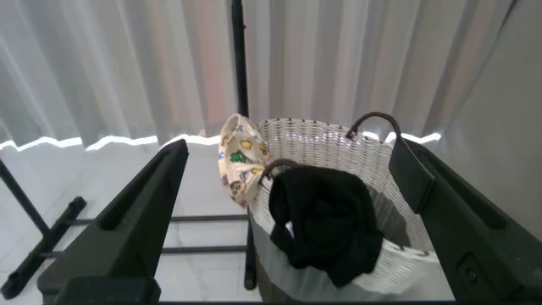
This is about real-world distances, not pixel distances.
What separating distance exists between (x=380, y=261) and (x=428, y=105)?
1177 mm

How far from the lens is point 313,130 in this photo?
758mm

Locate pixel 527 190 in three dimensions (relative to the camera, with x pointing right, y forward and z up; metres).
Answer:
(0.866, 0.905, -0.124)

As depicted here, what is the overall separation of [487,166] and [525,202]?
0.186 m

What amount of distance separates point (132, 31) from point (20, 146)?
0.872 meters

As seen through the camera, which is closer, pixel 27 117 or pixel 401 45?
pixel 401 45

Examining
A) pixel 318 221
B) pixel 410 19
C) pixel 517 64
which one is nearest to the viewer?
pixel 318 221

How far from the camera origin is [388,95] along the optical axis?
1.324 m

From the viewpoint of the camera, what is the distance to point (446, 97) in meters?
1.307

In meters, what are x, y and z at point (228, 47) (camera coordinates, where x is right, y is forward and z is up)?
(-0.180, 1.211, 0.466)

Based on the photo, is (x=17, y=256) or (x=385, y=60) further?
(x=385, y=60)

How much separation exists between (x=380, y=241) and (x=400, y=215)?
0.275 meters

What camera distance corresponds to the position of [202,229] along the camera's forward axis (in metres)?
1.002

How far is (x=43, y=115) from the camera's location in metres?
1.377

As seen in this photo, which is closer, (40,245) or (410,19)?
(40,245)

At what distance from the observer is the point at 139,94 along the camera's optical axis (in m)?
1.343

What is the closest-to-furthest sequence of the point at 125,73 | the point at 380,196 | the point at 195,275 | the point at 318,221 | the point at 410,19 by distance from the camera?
the point at 318,221, the point at 380,196, the point at 195,275, the point at 410,19, the point at 125,73

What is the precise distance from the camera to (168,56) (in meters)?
1.241

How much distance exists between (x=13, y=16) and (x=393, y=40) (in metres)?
1.591

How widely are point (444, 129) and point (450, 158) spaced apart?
220 mm

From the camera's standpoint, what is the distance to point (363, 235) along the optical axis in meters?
0.404

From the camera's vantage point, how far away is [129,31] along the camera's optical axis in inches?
45.48

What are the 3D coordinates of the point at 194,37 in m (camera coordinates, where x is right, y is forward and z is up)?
(-0.327, 1.197, 0.506)
